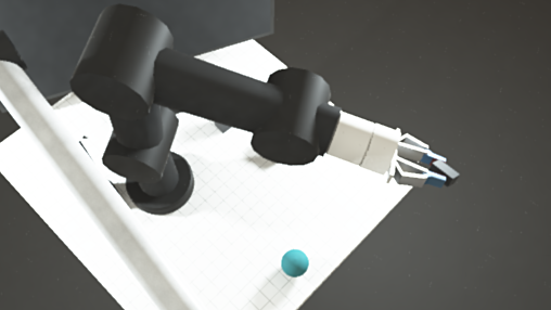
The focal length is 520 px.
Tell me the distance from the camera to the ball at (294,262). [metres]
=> 0.995
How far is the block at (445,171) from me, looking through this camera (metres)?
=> 0.802
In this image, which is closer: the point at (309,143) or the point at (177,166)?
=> point at (309,143)
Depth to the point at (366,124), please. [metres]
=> 0.803
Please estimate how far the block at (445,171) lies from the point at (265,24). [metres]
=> 0.572
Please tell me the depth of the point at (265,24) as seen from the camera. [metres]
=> 1.180
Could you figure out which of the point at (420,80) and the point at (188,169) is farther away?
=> point at (420,80)
